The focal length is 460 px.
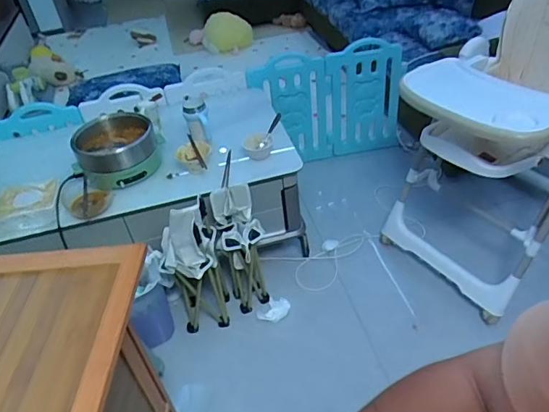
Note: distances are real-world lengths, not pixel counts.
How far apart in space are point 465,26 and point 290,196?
123.9cm

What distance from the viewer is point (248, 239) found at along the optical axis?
1.493m

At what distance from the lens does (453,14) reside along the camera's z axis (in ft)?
7.326

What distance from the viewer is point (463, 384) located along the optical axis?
335 millimetres

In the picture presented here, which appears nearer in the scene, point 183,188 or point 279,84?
point 183,188

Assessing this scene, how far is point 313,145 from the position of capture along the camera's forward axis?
7.685 ft

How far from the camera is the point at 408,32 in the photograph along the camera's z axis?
2287 millimetres

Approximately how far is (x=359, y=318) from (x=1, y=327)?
1375 millimetres

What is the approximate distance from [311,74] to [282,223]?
73.2 centimetres

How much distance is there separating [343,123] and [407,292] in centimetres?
95.9

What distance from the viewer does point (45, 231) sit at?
56.06 inches

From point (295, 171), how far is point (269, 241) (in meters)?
0.307

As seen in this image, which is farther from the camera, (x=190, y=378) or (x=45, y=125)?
(x=45, y=125)

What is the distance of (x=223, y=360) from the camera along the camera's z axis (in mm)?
1553

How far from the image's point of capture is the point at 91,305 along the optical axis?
18.08 inches

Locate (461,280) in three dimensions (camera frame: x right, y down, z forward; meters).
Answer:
(0.665, 0.265, 1.641)

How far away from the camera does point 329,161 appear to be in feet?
7.966

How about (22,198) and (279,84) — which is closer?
(22,198)

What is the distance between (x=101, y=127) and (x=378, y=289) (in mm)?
1162

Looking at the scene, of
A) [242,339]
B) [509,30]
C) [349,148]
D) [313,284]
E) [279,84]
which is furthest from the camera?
[349,148]

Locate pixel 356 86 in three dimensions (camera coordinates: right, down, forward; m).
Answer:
(0.396, -0.576, 2.227)

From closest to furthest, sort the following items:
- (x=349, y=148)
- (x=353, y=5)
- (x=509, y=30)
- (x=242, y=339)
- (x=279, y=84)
(x=509, y=30) < (x=242, y=339) < (x=279, y=84) < (x=349, y=148) < (x=353, y=5)

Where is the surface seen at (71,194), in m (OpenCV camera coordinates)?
(-0.663, -0.038, 1.504)
